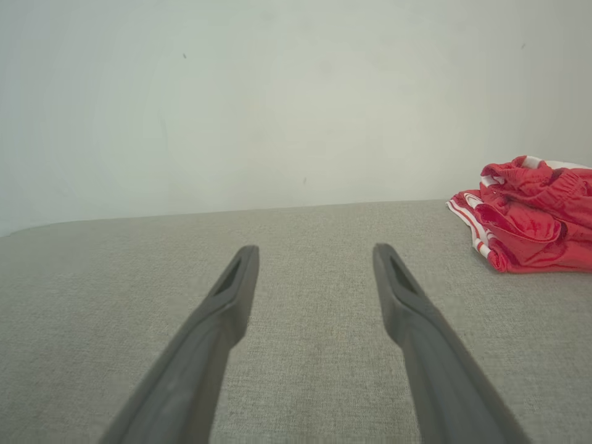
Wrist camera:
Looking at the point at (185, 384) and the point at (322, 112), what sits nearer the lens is the point at (185, 384).
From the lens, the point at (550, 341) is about 19 centimeters away.
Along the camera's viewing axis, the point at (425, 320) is 8 centimeters out.
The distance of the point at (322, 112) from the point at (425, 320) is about 56 centimeters.
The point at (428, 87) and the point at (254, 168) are 36 centimeters apart.
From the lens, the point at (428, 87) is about 53 centimeters away.
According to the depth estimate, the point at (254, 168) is 65 centimeters from the camera.
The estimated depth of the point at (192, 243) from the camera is 39 centimeters.
